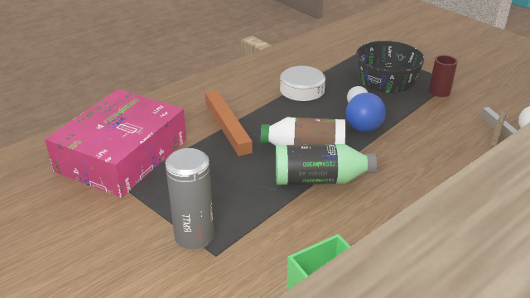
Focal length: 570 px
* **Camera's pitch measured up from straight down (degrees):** 54
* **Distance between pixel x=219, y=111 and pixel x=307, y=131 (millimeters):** 178
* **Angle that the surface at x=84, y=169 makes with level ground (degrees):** 90
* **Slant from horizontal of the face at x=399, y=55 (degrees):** 78
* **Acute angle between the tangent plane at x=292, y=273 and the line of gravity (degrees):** 0
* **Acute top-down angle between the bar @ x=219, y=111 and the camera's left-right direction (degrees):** 68
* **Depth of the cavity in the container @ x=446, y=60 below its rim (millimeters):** 65
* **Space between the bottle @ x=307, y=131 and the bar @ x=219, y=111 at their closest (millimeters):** 14
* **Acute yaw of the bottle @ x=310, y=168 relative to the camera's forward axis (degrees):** 88
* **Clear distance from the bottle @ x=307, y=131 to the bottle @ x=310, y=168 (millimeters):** 14
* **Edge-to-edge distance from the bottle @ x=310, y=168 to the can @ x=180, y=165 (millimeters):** 121
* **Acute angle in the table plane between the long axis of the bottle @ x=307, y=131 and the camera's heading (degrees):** 86
